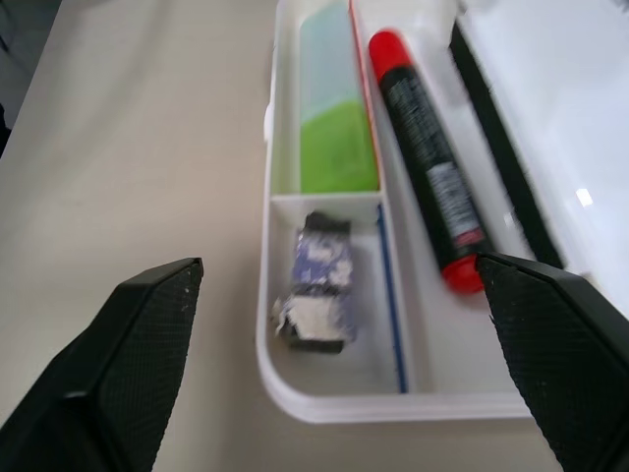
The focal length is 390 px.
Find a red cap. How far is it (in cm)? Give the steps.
Location: (389, 54)
Edges: (371, 60), (403, 44)
Span in the image = sqrt((403 - 371)^2 + (60 - 44)^2) = 36 px
Physical span: about 1.6 cm
Depth = focal length * physical span / span in the image = 390 * 1.6 / 36 = 17.3 cm
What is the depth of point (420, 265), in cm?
13.6
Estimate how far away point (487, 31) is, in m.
0.162
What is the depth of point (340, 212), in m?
0.139
